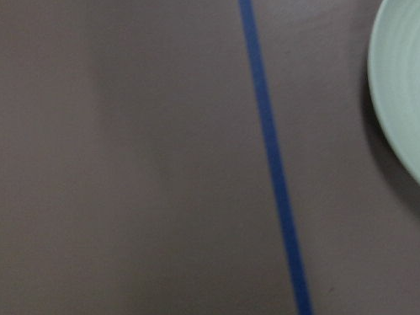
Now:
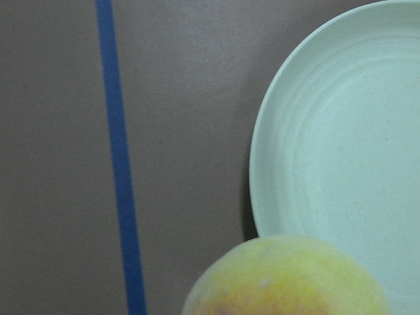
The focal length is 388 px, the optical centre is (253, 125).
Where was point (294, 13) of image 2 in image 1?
out of view
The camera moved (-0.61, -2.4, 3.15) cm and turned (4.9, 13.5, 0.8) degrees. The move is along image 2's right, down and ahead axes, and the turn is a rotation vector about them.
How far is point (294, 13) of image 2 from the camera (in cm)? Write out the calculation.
In image 1: out of view, so can't triangulate
Estimated depth ≈ 28.1 cm
